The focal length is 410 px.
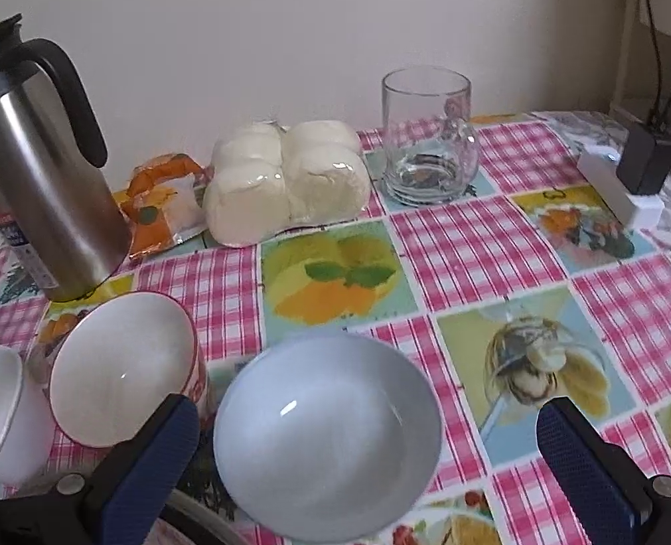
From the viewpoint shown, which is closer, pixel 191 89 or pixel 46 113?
pixel 46 113

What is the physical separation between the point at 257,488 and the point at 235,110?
1.440ft

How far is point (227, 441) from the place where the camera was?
0.191 metres

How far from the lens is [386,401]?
0.724 ft

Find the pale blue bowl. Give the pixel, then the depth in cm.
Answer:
(326, 435), 22.3 cm

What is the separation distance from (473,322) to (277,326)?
5.69 inches

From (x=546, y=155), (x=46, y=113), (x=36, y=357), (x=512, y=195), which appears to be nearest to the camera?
(x=46, y=113)

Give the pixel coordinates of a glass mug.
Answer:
(427, 136)

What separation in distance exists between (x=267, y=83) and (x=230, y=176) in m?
0.205

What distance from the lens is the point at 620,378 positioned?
228 millimetres

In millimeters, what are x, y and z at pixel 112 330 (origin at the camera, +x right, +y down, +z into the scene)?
(-161, 41, 261)

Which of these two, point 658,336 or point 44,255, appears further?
point 44,255

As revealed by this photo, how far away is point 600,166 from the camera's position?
1.179 ft

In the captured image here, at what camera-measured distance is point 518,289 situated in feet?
0.968

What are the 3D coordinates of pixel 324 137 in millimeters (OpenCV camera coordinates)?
(-11, -122, 357)

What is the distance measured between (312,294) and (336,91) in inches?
11.87

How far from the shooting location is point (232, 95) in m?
0.467

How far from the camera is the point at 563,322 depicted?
267mm

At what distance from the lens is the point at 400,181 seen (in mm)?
381
